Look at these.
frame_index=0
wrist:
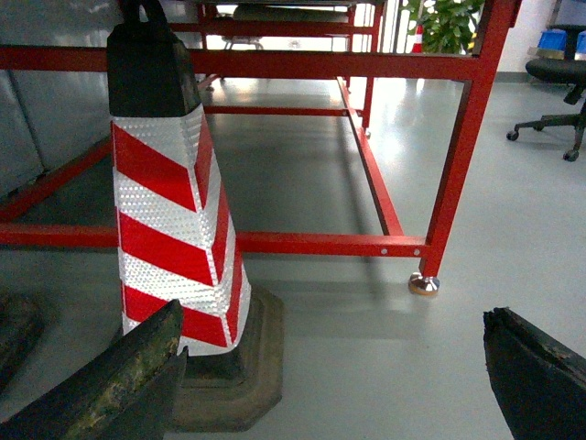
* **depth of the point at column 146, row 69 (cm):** 47.4
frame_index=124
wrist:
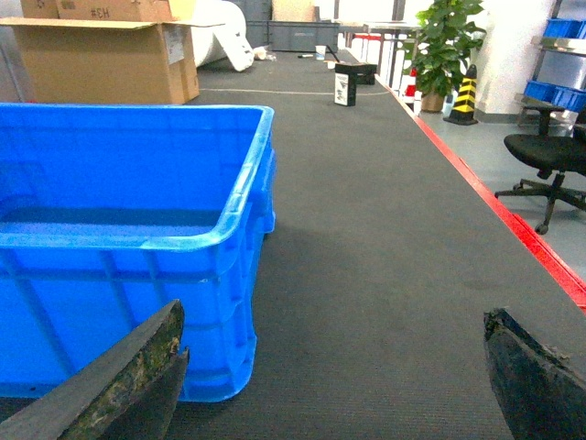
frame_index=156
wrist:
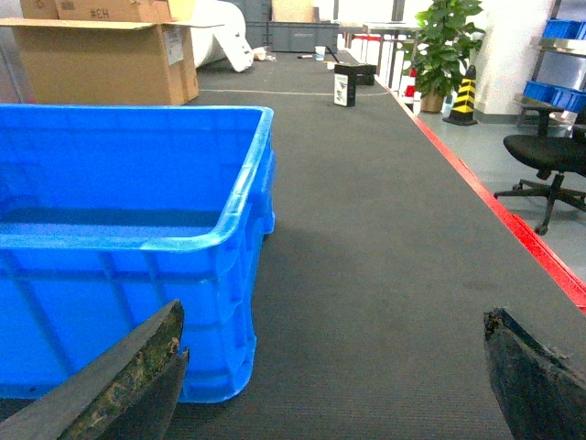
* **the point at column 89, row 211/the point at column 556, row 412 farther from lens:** point at column 89, row 211
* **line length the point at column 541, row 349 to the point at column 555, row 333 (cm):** 37.8
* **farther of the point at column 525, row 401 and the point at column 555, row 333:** point at column 555, row 333
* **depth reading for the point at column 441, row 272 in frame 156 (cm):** 46.8
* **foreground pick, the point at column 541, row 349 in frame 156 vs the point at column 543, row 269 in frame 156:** point at column 541, row 349 in frame 156
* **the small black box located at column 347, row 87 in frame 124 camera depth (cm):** 122.1
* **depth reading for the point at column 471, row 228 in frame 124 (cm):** 56.9
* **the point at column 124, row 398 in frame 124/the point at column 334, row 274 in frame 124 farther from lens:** point at column 334, row 274 in frame 124
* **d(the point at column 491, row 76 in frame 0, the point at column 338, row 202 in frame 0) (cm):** 77.4
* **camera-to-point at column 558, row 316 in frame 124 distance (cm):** 40.5
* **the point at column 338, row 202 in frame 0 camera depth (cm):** 138.2
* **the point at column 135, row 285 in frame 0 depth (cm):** 59.7
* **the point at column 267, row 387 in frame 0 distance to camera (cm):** 69.1
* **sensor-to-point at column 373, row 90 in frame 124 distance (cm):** 149.6
